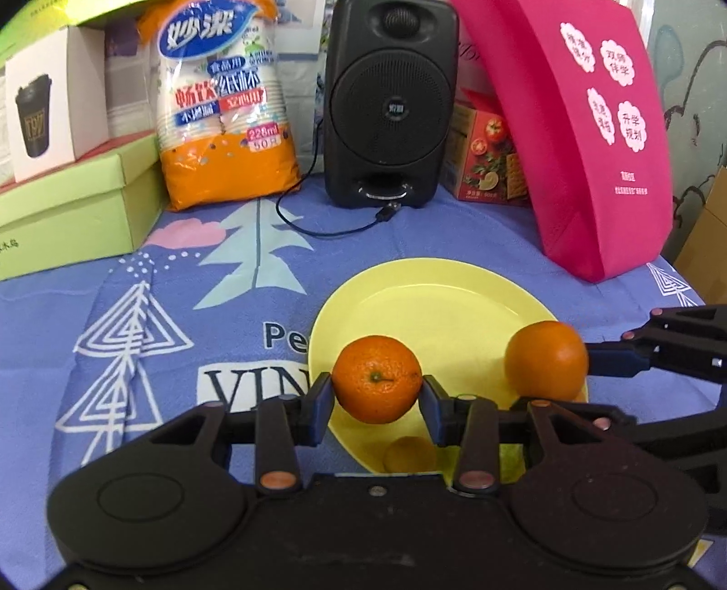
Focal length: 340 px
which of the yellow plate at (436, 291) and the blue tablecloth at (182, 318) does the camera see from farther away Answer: yellow plate
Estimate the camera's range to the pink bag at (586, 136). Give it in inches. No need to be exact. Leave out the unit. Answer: 10
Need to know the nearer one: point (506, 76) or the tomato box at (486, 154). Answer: point (506, 76)
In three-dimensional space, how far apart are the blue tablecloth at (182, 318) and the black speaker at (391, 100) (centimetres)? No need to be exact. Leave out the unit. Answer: 25
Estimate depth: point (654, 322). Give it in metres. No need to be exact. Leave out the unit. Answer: 0.14
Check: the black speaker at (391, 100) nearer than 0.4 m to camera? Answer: Yes.
